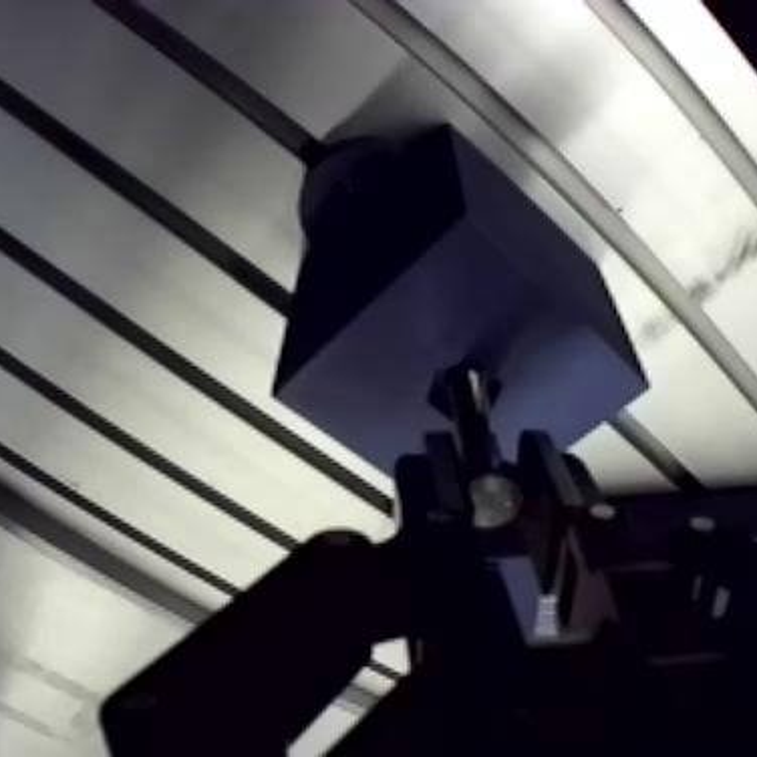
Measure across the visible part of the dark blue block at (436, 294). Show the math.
Actual span ≈ 9.6 cm
Opposite edges: (291, 316), (596, 272)
Span in pixels = √((596 − 291)² + (316 − 272)²) = 308 px
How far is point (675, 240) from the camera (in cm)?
25.0
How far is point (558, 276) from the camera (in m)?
0.20
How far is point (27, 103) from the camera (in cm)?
23.8
